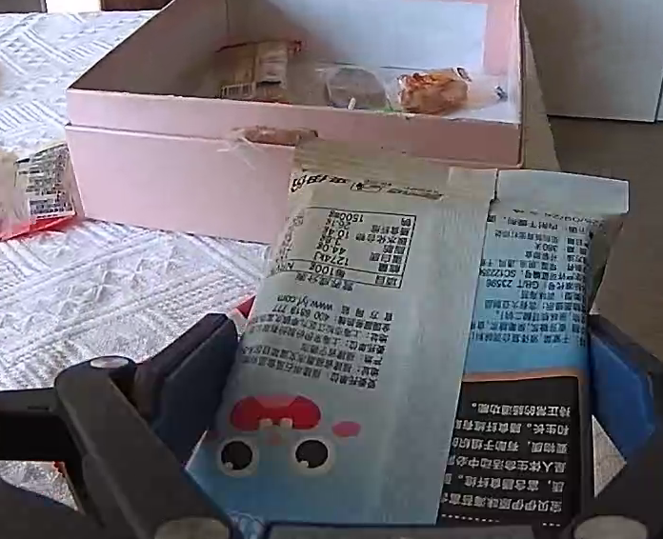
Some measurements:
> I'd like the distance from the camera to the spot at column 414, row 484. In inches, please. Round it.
about 5in
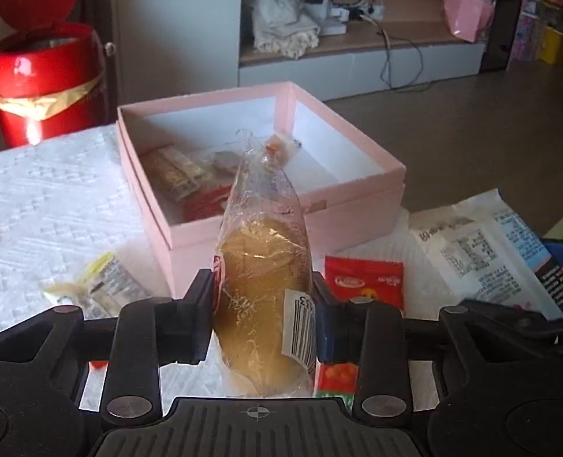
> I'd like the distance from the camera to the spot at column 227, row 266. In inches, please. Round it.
about 6in
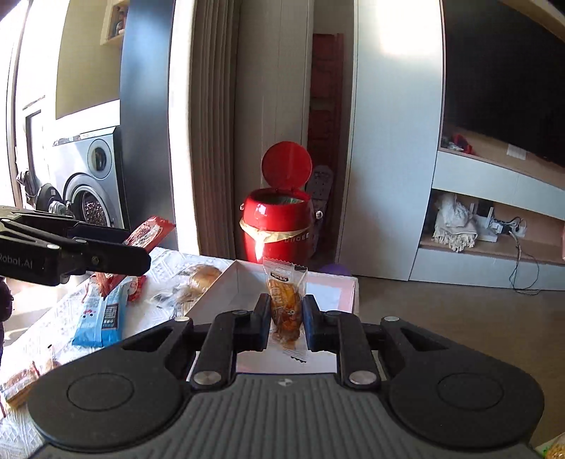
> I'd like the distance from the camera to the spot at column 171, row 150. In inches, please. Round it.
about 30in
